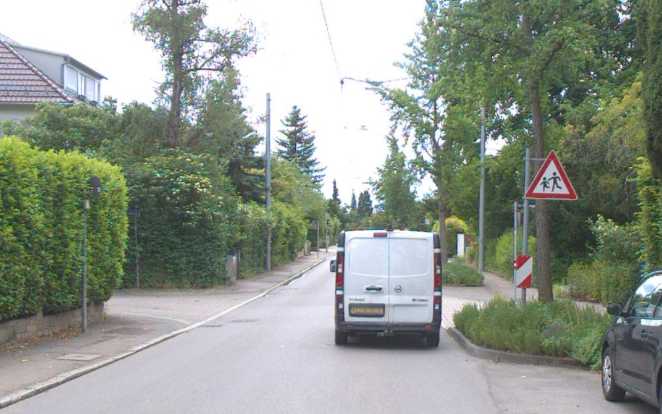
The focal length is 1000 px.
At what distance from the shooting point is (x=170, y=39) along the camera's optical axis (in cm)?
3959

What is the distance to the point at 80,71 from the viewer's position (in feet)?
166

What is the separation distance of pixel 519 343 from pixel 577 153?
26.4m

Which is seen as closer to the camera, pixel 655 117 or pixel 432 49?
pixel 432 49

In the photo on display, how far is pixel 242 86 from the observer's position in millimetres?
42975

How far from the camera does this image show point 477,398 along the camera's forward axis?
10.9 metres

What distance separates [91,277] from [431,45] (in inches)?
336

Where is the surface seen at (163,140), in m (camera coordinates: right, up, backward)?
(-6.22, 2.35, -38.00)

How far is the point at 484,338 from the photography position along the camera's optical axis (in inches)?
631

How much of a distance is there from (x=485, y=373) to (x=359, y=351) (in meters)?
3.46

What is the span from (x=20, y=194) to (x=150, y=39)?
2143 cm

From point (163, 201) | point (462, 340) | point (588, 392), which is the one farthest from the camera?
point (163, 201)

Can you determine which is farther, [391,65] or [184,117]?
[391,65]

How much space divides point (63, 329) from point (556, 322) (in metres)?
9.46

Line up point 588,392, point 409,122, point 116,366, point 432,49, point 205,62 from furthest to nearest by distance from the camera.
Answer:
point 409,122 → point 205,62 → point 432,49 → point 116,366 → point 588,392

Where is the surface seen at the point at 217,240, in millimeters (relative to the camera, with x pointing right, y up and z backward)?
(-4177, -1181, -37055)

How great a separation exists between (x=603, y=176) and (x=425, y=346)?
883 inches

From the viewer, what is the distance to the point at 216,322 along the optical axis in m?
23.6

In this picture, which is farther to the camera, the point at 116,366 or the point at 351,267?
the point at 351,267

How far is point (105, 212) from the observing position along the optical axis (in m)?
20.3

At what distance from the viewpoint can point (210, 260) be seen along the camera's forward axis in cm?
3685

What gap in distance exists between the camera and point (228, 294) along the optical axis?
3501 centimetres

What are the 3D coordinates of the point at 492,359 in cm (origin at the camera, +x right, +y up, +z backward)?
(246, -222, -1498)
